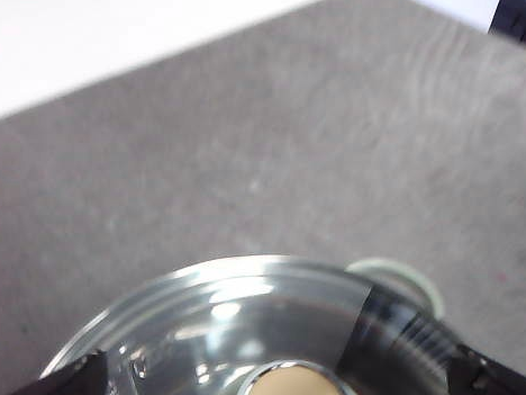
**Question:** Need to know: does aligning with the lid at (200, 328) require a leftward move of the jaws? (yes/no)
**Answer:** Yes.

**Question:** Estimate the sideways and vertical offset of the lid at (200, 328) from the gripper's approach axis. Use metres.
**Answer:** 0.046 to the left; 0.068 down

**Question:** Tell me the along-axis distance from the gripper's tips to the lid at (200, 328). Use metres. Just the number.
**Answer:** 0.148

